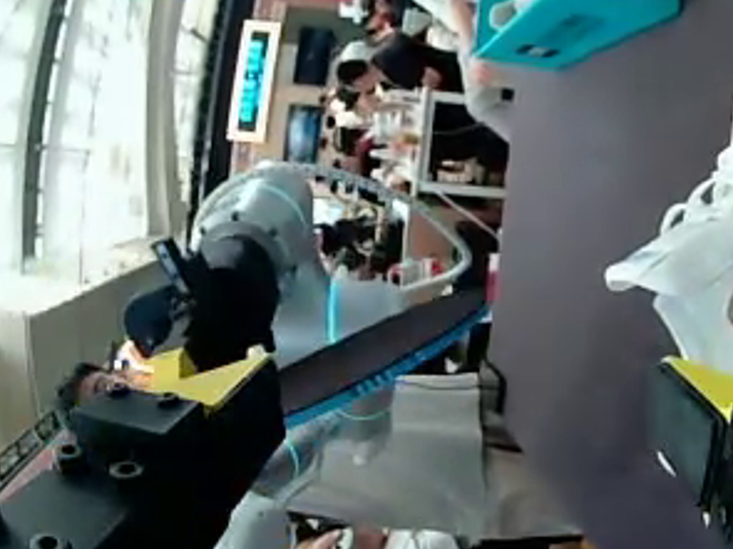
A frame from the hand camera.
Less than 34 centimetres between the lens and the surface at column 550, row 197?
No
Less than 2000 centimetres between the lens and the surface at column 110, row 306?
Yes
Less than 64 centimetres between the lens and the surface at column 687, row 28?
Yes
Less than 200 centimetres between the lens and the surface at column 520, row 493?
Yes
Less than 60 centimetres between the lens and the surface at column 687, row 38?
Yes
Less than 3.5 centimetres between the lens and the surface at column 701, row 396?
No
Find the distance between the surface at column 93, row 530 and the camera. No need to be exact.
Approx. 6 centimetres
